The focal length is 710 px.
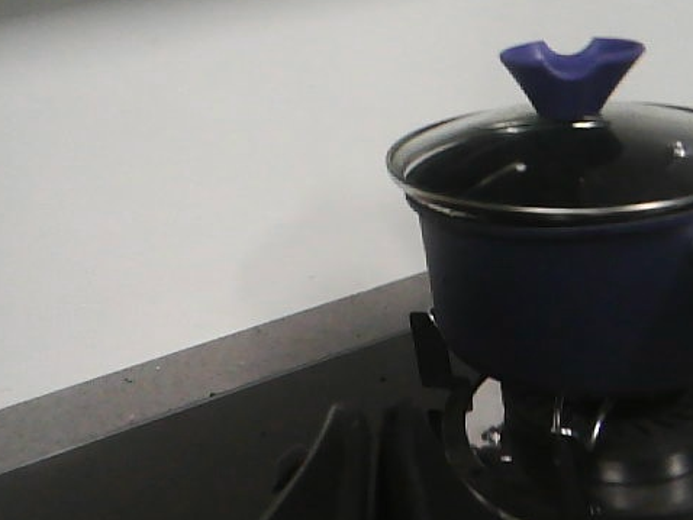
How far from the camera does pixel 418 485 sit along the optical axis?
0.09 meters

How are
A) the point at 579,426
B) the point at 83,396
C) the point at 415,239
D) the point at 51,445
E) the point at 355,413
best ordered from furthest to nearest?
the point at 415,239 → the point at 83,396 → the point at 51,445 → the point at 579,426 → the point at 355,413

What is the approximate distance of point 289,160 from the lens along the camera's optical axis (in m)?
0.53

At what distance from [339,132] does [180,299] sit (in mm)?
175

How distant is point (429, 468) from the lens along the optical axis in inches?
3.52

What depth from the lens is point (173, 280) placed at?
0.54 m

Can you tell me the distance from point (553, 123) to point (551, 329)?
98 millimetres

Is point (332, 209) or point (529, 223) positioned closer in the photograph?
point (529, 223)

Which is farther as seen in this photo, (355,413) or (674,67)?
(674,67)

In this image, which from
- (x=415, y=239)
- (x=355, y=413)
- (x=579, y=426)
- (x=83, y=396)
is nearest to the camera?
(x=355, y=413)

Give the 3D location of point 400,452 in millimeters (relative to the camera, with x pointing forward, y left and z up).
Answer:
(93, -7, -25)

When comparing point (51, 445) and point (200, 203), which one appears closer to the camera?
point (51, 445)

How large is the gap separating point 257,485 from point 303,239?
0.22 m

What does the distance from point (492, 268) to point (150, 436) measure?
0.27 m

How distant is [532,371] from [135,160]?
32.5 centimetres

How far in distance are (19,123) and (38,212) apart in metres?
0.06

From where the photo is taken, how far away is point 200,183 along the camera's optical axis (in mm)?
520

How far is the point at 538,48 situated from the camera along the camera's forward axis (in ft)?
1.01

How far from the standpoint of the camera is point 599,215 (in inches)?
9.89

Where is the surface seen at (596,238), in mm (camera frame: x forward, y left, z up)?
(254, -90, 8)

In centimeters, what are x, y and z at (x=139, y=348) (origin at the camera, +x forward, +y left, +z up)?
(55.2, 15.6, -6.7)

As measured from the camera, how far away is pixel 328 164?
0.55 meters

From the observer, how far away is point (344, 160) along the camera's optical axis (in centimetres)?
54.8
